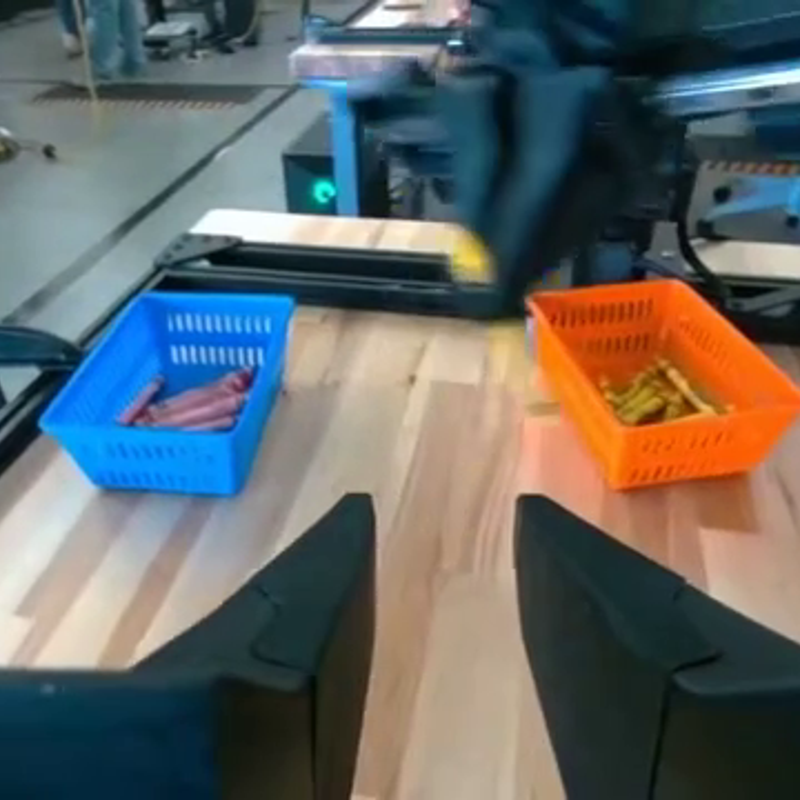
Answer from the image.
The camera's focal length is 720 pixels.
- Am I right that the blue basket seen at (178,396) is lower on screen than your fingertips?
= no
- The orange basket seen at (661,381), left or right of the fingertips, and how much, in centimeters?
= 17.5 to the right
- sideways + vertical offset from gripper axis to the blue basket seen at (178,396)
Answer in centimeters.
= 15.2 to the left, then 10.5 down
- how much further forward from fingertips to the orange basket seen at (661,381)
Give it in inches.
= 14.5
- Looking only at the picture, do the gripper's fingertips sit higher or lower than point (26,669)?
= higher
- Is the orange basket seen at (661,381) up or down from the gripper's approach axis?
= down
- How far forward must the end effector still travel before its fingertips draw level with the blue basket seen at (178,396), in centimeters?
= 36.3
